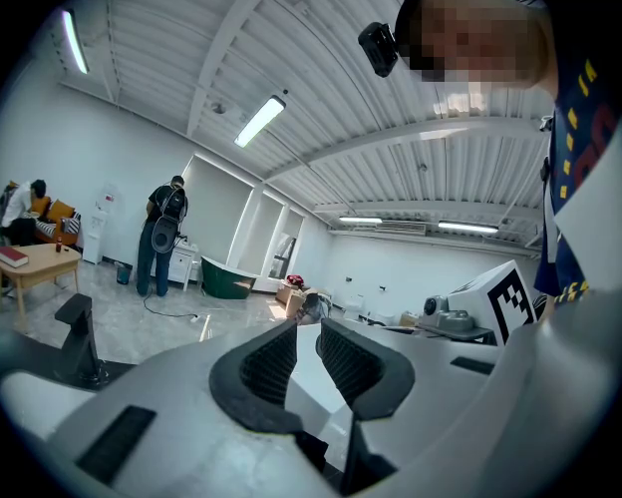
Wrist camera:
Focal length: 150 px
### Please tell me the depth of the surface at (179, 327) as seen from the camera. [feet] Format: JSON
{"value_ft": 4.2}

### At what distance from the camera does the surface at (303, 134) appear, in feet? Format: JSON
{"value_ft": 6.4}

### Which sits in front relative to the camera, the surface at (226, 311) or the surface at (425, 149)? Format: JSON
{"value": "surface at (425, 149)"}

### Tell me which of the surface at (435, 218) and the surface at (213, 150) is more distant from the lens. Format: JSON
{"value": "surface at (435, 218)"}

### Please give distance of the surface at (435, 218) from the surface at (425, 149). [feet] Format: JSON
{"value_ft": 7.0}

### Could you estimate how far the surface at (244, 206) is from the camera, in feet? Format: JSON
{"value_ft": 11.3}

